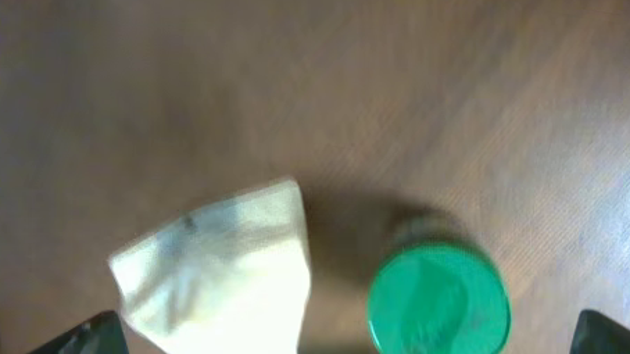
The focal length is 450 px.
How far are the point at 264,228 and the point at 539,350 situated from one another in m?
0.188

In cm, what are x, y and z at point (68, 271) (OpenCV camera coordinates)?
(-18.0, 6.9, 34.8)

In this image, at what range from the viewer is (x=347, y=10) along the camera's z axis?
27.8 cm

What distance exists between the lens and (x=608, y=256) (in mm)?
255

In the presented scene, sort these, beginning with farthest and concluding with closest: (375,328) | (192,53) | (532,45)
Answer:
(192,53)
(532,45)
(375,328)

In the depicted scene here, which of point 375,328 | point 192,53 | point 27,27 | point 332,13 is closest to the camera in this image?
point 375,328

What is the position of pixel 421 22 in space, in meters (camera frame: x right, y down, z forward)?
(0.065, -0.094, 0.267)

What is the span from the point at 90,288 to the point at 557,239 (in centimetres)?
32.4

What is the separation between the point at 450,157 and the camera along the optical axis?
27.2 centimetres

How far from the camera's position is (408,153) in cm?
27.8

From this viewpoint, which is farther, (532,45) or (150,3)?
(150,3)

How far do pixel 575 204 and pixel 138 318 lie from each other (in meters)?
0.291

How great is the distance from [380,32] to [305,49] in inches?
1.91

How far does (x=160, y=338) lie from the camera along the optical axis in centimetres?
30.3

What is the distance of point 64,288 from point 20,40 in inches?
7.17

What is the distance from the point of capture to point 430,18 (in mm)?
266

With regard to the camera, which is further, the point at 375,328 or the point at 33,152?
the point at 33,152

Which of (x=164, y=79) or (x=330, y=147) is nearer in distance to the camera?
(x=330, y=147)

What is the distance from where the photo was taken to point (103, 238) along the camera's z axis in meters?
0.338

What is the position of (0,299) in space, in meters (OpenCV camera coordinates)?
(-0.239, 0.093, 0.365)

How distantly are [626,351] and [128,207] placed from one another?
317mm

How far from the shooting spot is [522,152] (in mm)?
261

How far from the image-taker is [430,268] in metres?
0.201
